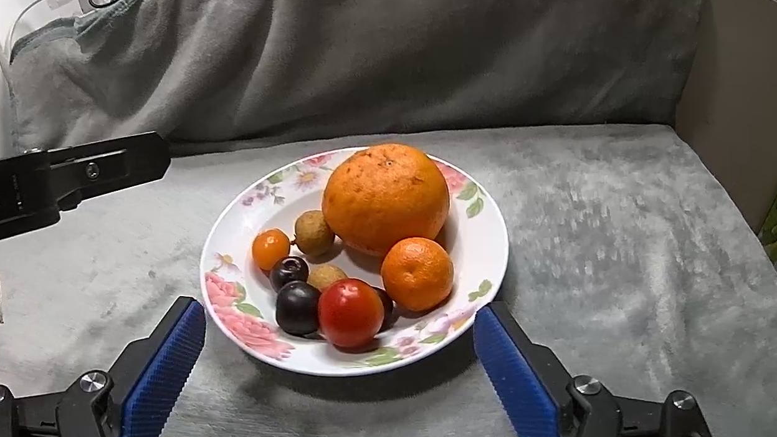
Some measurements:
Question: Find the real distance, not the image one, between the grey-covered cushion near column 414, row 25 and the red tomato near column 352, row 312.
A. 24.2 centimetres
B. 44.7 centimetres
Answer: A

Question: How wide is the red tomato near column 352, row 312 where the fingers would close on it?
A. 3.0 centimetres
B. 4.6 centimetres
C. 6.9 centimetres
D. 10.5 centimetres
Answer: A

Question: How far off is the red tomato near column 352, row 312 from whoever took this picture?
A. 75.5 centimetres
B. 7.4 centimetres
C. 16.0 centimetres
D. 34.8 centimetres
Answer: C

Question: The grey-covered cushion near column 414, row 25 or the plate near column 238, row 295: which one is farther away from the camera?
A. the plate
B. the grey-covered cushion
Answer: B

